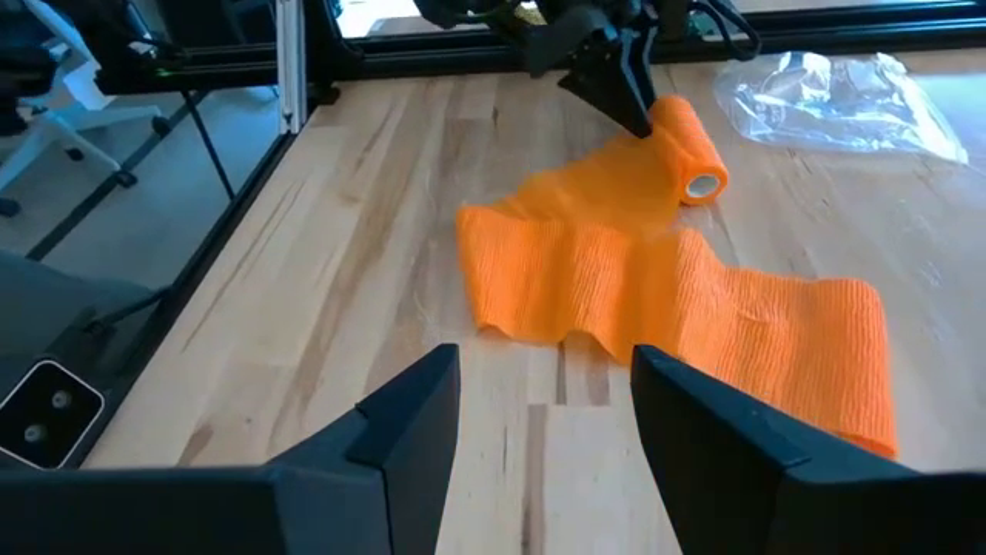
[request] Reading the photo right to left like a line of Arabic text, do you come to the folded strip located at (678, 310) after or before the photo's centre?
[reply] before
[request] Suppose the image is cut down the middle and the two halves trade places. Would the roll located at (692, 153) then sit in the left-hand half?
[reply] yes
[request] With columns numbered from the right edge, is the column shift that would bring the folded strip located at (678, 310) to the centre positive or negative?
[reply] positive
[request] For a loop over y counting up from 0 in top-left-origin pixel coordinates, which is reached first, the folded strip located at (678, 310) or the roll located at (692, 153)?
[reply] the roll
